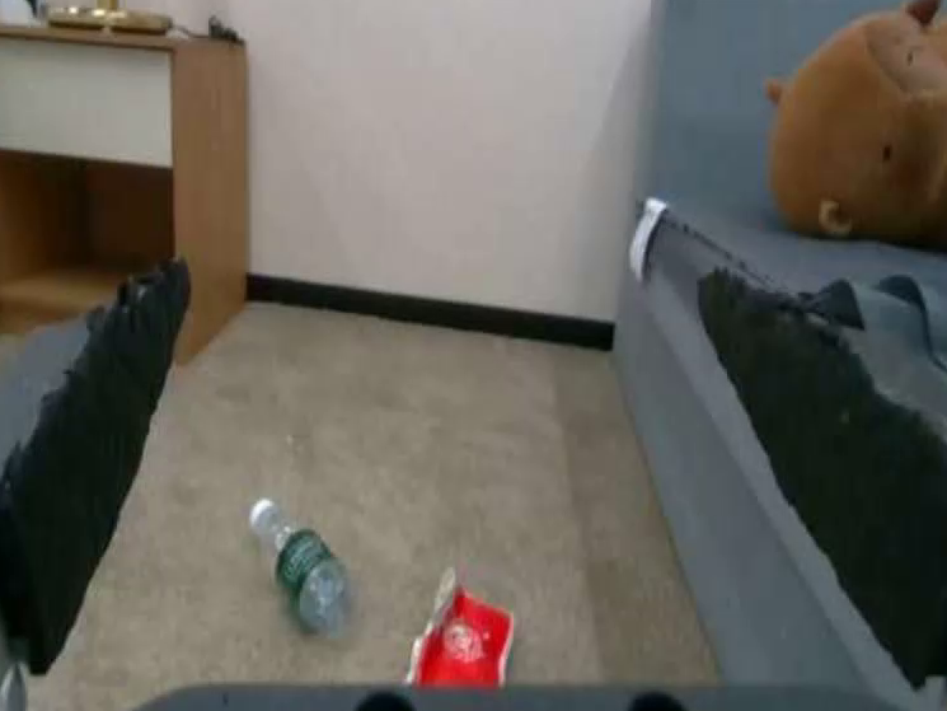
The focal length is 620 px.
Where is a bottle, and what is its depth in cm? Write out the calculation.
Position in the image: (305, 576)
Edges: (276, 504), (336, 628)
Span in pixels = sqrt((336 - 276)**2 + (628 - 504)**2) = 138 px
Real span ~ 15.3 cm
Distance = focal length * real span / span in pixels = 620 * 15.3 / 138 = 68.7 cm
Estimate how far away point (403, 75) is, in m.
1.322
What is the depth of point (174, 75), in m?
1.057
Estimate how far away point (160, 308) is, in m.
0.102
